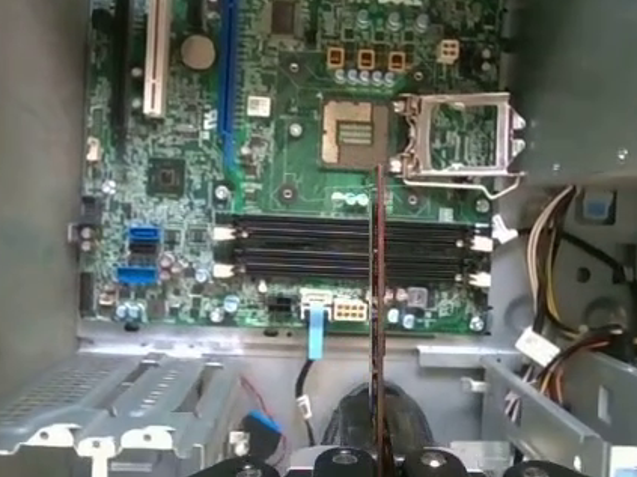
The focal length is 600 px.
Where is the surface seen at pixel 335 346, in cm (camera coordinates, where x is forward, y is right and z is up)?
(37.6, 1.1, -6.8)

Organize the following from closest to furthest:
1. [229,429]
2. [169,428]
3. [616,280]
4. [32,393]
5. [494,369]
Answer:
[169,428]
[32,393]
[229,429]
[494,369]
[616,280]

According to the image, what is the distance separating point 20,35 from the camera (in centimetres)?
27.6

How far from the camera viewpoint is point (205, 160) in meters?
0.356

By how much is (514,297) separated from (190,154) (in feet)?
0.720

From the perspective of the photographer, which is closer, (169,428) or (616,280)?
(169,428)

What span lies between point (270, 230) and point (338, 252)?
0.042 meters

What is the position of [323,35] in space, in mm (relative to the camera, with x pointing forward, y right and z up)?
(355, 3, 122)

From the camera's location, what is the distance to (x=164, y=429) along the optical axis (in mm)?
224

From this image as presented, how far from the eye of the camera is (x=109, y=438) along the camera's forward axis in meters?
0.215

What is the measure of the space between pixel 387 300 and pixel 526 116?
0.133 m

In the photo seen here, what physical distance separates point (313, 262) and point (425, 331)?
81 mm

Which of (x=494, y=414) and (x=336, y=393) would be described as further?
(x=336, y=393)

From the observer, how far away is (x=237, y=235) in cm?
34.7

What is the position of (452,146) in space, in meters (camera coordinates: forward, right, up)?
(0.359, 0.081, 0.056)

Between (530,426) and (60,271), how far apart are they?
263 millimetres

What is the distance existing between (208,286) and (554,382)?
211 mm

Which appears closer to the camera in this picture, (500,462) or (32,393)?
(32,393)

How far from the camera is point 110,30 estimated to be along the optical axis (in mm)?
349

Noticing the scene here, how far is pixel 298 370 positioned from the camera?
375mm

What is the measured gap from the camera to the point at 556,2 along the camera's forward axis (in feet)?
0.986

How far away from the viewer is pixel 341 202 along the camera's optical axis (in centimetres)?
35.9

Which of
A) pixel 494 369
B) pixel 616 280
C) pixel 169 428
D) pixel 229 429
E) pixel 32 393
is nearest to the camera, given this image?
pixel 169 428
